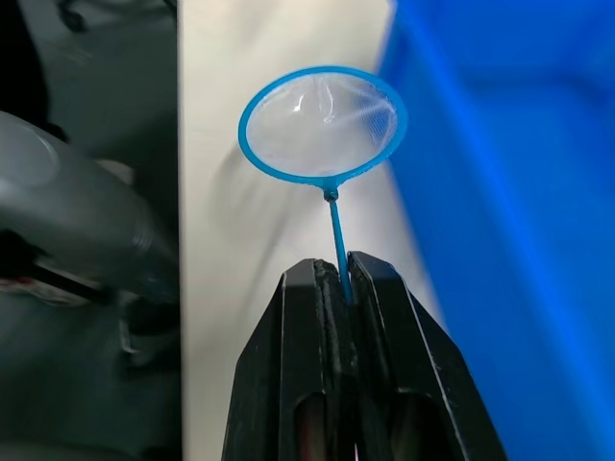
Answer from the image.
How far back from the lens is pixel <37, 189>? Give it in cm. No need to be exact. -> ~32 cm
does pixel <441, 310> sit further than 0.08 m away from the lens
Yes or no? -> Yes
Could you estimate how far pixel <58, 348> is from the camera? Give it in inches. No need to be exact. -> ~34 in
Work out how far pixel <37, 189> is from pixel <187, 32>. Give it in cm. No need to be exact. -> ~18 cm
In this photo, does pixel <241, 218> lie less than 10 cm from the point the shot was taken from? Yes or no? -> No
